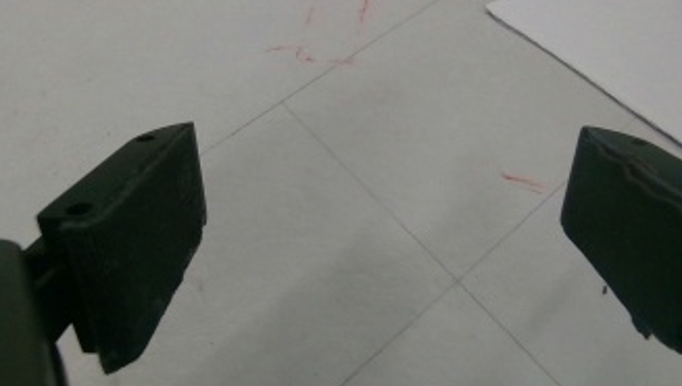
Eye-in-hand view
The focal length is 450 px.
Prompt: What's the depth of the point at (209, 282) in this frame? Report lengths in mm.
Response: 142mm

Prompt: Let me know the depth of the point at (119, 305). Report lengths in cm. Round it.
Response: 7cm

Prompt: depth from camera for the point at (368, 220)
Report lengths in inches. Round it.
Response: 6in

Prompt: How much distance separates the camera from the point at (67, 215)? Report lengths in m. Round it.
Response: 0.07m

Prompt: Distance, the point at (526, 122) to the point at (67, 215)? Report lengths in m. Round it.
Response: 0.14m

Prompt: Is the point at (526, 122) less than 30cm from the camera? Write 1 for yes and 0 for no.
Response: 1

